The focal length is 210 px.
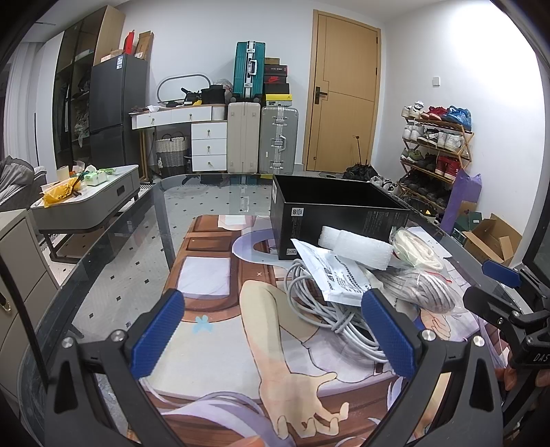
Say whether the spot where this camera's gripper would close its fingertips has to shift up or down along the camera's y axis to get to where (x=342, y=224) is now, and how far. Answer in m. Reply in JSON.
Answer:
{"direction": "up", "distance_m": 0.040}

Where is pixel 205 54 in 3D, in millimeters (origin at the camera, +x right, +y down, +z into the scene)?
(-751, -1902, 1625)

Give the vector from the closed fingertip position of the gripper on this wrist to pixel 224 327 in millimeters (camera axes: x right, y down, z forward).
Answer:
(-42, 50, 33)

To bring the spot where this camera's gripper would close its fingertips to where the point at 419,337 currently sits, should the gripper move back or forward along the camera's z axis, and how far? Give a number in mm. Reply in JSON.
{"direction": "back", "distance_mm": 72}

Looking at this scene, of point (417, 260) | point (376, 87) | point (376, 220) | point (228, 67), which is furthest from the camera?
point (376, 87)

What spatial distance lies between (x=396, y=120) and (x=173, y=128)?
2.58 metres

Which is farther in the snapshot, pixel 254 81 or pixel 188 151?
pixel 188 151

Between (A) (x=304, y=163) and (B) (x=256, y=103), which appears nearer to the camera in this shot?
(B) (x=256, y=103)

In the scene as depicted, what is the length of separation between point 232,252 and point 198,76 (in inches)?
92.12

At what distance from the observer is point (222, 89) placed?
1.63m

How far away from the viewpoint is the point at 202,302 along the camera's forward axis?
185 millimetres

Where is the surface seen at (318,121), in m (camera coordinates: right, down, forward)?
(0.522, -1.261, 2.228)

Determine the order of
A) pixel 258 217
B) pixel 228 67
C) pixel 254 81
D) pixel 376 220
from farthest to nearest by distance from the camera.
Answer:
pixel 228 67, pixel 254 81, pixel 258 217, pixel 376 220

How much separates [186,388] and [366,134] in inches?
113.28

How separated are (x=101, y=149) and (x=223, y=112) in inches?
54.98

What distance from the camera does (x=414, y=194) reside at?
1.54m

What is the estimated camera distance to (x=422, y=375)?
4.0 centimetres

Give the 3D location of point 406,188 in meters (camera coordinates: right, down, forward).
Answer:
(1.211, -0.367, 1.627)

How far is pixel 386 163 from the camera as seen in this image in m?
2.24

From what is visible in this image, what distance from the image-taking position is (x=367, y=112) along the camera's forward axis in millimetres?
2187

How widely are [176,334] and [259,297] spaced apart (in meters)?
0.09

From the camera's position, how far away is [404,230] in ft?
0.79

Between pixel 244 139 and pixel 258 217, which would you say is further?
pixel 244 139

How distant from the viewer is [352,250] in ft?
0.56

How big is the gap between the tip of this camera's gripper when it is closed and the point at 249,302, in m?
0.07

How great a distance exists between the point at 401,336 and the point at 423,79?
245.7 cm

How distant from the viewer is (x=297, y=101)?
6.866 ft
